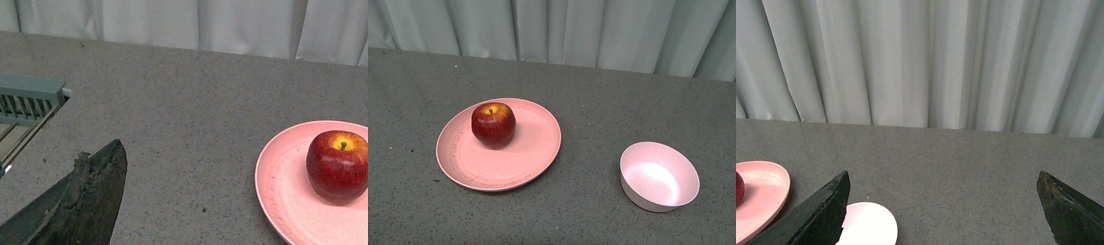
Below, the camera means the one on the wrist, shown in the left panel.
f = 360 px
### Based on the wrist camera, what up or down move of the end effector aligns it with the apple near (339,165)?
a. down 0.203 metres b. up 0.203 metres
a

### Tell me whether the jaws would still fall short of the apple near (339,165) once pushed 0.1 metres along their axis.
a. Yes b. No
a

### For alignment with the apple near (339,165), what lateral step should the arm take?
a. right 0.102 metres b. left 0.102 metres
a

